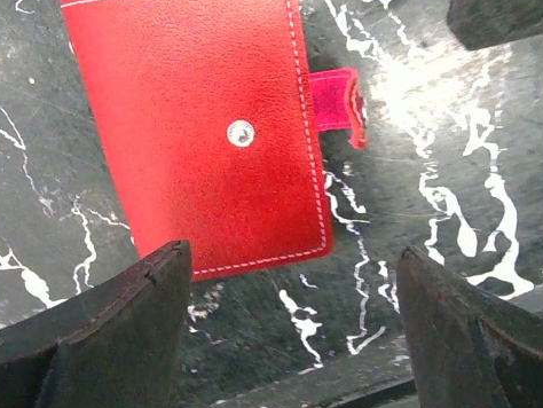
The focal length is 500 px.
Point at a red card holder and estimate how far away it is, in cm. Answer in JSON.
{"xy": [188, 39], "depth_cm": 15.5}
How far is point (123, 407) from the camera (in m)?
0.097
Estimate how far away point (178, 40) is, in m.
0.154
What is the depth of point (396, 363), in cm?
23.5
